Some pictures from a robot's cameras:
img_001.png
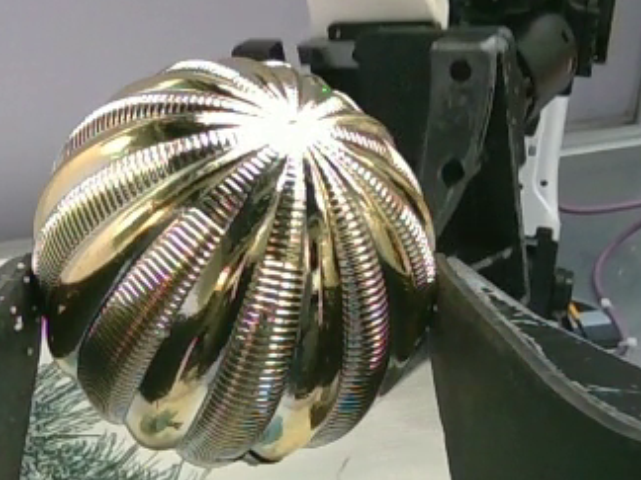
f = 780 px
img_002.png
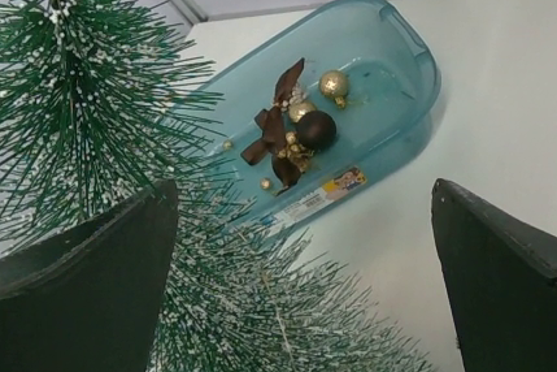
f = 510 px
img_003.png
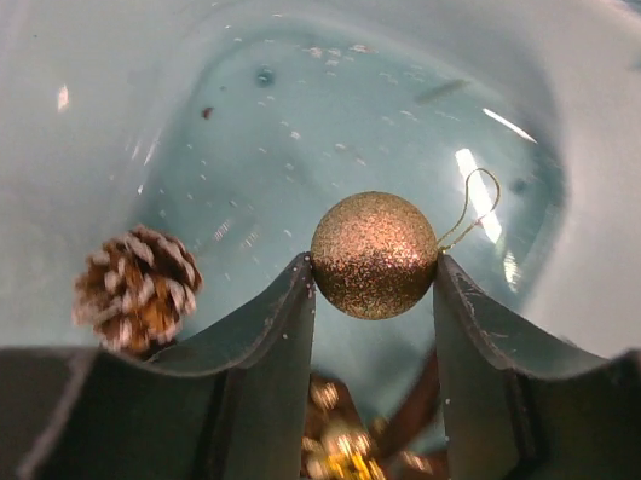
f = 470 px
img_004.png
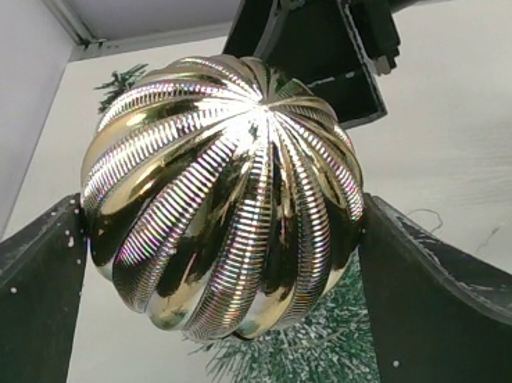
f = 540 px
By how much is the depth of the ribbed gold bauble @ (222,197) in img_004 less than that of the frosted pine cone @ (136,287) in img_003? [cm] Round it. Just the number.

5

